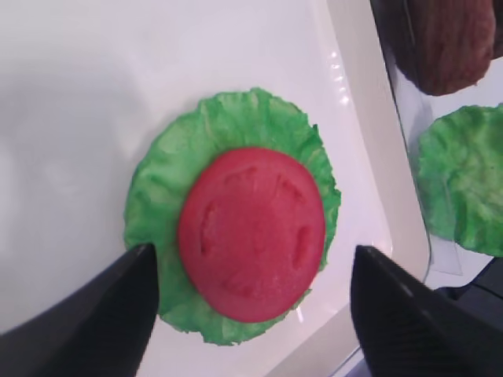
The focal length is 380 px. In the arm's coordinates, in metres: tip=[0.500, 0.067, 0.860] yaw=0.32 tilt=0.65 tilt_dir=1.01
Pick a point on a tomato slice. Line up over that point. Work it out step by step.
Tomato slice: at (252, 223)
Spot straight below the gripper: (197, 239)
Gap right in the image ≈ 0.024 m
Gap up in the image ≈ 0.006 m
Image right, in the arm's axes = (cos(yaw), sin(yaw)) = (cos(0.32), sin(0.32)) = (0.949, 0.315)
Image up, in the arm's axes = (-sin(yaw), cos(yaw)) = (-0.315, 0.949)
Move = gap right × image right + gap up × image up = 0.024 × (0.949, 0.315) + 0.006 × (-0.315, 0.949) = (0.021, 0.013) m
New position = tip + move = (0.500, 0.067) + (0.021, 0.013) = (0.521, 0.080) m
Distance to move = √(0.021² + 0.013²) = 0.025 m
Lined up to begin with (within 0.02 m)? 0.025 ≥ 0.02, so no
